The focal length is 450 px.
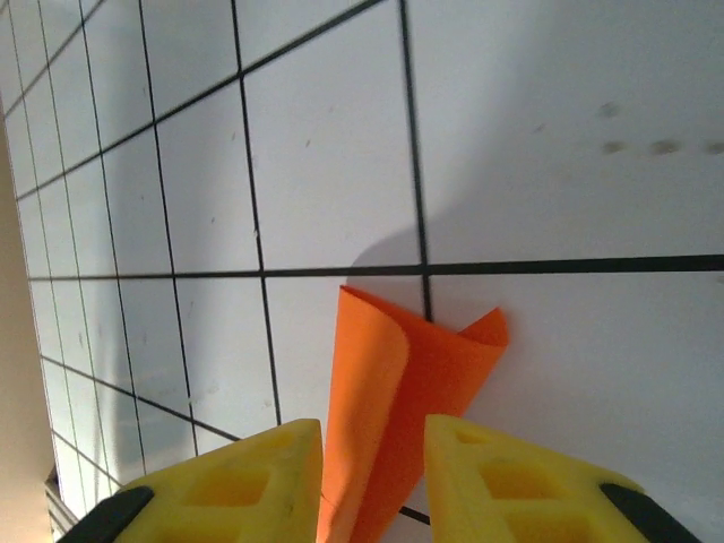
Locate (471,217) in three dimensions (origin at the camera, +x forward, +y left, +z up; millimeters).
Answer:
(148, -36, 19)

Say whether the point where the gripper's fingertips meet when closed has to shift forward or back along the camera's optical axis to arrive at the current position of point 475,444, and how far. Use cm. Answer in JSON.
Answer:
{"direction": "back", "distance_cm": 1.7}

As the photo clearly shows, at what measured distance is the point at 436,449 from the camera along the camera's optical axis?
0.08m

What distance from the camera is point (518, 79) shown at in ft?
0.43

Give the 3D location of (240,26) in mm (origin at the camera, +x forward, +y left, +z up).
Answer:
(216, 59, 122)

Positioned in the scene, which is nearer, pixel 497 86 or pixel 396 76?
pixel 497 86

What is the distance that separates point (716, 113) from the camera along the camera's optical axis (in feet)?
0.34

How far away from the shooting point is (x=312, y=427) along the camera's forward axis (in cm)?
8.4

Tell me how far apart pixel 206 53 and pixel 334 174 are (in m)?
0.12

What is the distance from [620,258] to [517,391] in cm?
5.3

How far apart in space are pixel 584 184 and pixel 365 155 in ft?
0.27

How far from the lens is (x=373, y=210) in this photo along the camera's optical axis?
175 millimetres

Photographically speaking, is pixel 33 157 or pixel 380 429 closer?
pixel 380 429

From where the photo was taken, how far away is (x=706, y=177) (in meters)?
0.11

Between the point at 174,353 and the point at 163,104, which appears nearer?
the point at 163,104

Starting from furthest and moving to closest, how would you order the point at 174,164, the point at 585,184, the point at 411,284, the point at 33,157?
the point at 33,157
the point at 174,164
the point at 411,284
the point at 585,184

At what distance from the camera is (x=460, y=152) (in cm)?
14.8

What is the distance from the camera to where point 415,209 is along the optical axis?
0.16 metres

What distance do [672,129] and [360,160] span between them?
0.10 metres

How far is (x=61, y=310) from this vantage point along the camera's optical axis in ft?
1.58

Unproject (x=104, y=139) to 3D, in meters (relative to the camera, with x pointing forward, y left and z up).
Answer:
(0.346, 0.201, 0.107)

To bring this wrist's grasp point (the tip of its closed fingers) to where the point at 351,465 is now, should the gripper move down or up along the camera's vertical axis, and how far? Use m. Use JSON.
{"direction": "down", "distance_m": 0.045}

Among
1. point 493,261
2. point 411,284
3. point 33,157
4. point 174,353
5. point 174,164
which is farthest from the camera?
point 33,157

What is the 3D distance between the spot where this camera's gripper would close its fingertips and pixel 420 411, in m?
0.07

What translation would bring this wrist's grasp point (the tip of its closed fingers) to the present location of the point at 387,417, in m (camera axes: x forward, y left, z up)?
(0.077, -0.008, -0.020)

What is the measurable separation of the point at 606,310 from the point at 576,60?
6.9 centimetres

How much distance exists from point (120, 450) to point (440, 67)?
433mm
